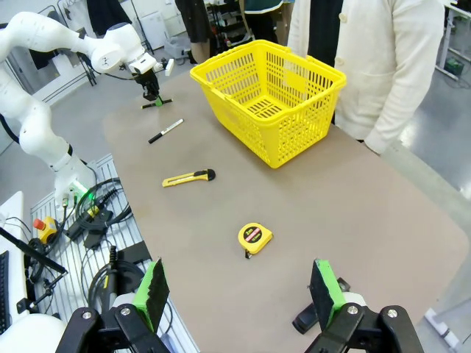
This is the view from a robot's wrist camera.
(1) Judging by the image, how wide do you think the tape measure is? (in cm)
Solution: 6.0
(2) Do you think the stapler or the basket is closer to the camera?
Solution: stapler
